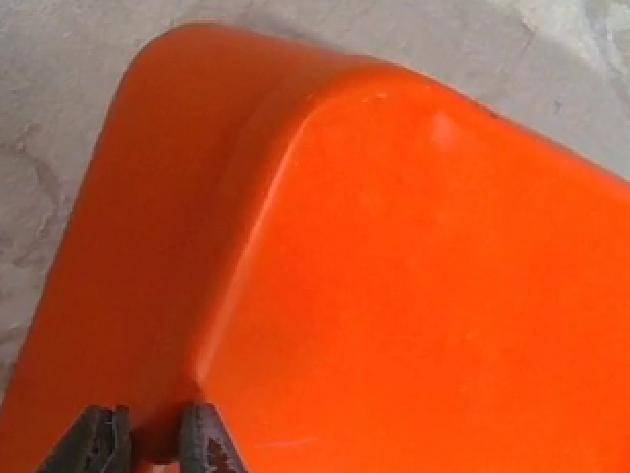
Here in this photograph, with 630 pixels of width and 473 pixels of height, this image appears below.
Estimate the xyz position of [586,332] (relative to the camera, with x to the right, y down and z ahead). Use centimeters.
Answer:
(5.9, 2.1, 20.2)

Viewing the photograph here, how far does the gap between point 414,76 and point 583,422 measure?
0.342ft

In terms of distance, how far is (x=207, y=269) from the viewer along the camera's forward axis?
5.61 inches

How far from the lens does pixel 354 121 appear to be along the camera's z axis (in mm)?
145

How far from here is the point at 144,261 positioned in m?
0.157

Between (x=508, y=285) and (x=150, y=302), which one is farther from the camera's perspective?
(x=508, y=285)

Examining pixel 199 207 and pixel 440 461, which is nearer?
pixel 199 207

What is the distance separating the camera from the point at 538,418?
203 mm

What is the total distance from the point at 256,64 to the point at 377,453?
79mm

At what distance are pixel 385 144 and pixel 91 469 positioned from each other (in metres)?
0.074

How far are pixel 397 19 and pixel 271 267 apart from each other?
0.109 metres

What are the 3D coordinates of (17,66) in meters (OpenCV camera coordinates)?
(-0.059, -0.034, 0.170)

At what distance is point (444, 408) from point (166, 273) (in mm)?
68

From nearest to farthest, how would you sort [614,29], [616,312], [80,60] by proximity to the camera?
[80,60] < [616,312] < [614,29]

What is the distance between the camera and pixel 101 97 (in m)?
0.184

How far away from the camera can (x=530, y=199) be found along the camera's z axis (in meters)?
0.177

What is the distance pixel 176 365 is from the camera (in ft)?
0.468

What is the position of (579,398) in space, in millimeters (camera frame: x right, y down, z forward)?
(60, 37, 209)

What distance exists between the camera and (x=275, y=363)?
15.2 cm

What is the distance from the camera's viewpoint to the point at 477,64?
25.5cm

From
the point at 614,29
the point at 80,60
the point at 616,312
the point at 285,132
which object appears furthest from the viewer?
the point at 614,29

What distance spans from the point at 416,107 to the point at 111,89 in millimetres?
69

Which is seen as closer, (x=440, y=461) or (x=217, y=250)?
(x=217, y=250)
